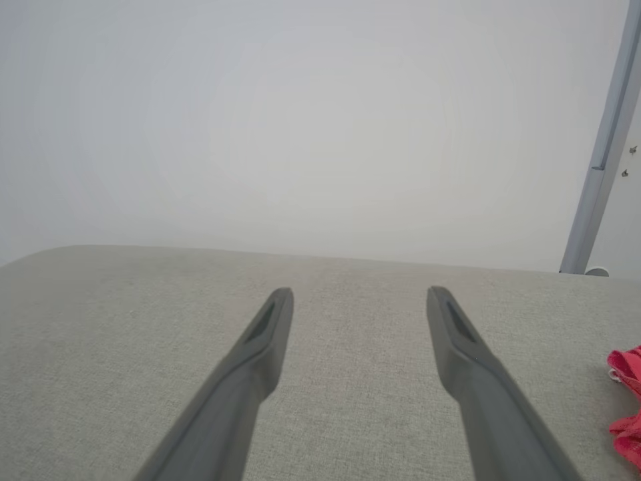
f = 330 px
Operator: How far into the scene is the point at (386, 433), counting from the camera?
Robot: 23.0 centimeters
Operator: Give me the range from the camera to the point at (601, 357).
Robot: 26.6 centimeters
Operator: How far is the point at (423, 244) from me, looking through this camera?
Robot: 61.5 centimeters
Operator: Any idea how far the point at (177, 84) is from the point at (618, 297)?
Robot: 68.6 centimeters
Operator: Could you estimate how far the point at (555, 336) is from the camera?
Robot: 29.4 centimeters
Operator: depth of the point at (177, 84)
Robot: 55.4 centimeters
